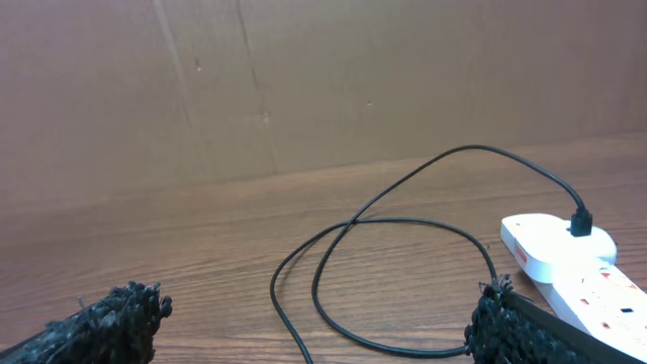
Question: Tell me the sideways offset of the power strip at (596, 299) relative to the end effector. Roughly is fine.
Answer: right: 0.22 m

Question: Tell me which way, left or right, the TCP should go for the connector.
Answer: right

Question: how far away is the connector from the camera in this shot
Roughly is fine.
Answer: 0.27 m

Question: How far should I advance the hand so its fingertips are level with the power strip at (596, 299)? Roughly is fine.
Answer: 0.12 m

